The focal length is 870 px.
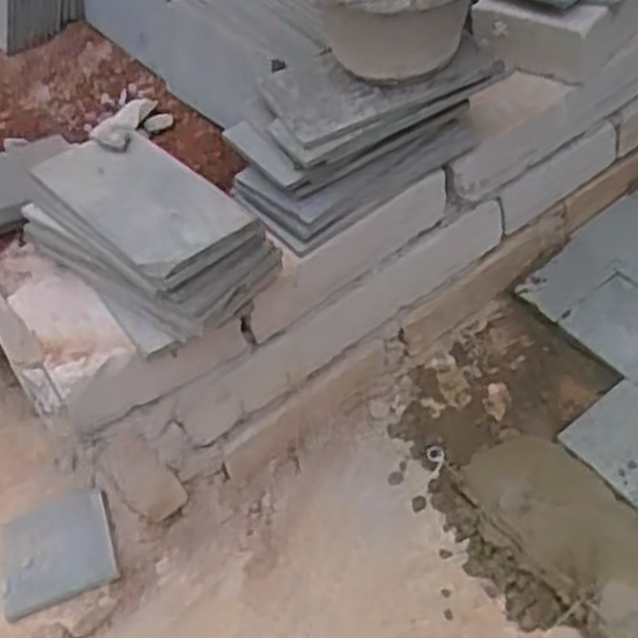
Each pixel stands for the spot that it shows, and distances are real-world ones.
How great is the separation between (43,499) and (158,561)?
21.3 centimetres

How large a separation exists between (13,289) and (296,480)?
0.515 meters

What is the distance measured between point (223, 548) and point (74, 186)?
583mm

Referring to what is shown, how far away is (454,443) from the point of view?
1.355m

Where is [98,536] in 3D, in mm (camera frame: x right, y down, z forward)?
(-325, 322, 1325)

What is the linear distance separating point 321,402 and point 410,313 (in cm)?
19.8

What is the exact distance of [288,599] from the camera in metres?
1.304

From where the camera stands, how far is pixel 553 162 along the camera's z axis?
1373mm

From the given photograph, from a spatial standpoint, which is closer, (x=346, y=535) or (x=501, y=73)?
(x=501, y=73)

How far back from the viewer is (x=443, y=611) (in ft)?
4.101

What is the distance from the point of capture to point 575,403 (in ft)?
4.470

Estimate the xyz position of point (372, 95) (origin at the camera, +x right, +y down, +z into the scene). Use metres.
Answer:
(0.070, -0.290, 1.121)

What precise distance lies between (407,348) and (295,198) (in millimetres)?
392

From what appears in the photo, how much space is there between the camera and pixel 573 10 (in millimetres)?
1242

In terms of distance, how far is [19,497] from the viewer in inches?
55.75

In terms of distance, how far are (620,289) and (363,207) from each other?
0.505m

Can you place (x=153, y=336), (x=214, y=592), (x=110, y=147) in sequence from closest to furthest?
1. (x=153, y=336)
2. (x=110, y=147)
3. (x=214, y=592)

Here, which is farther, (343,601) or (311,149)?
(343,601)

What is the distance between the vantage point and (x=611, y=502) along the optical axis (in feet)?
4.050

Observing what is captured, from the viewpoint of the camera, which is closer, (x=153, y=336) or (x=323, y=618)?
(x=153, y=336)

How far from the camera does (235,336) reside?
113.8 cm

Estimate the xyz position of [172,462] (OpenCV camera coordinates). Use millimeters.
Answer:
(-204, 200, 1241)

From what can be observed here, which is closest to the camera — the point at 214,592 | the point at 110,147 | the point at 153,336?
the point at 153,336
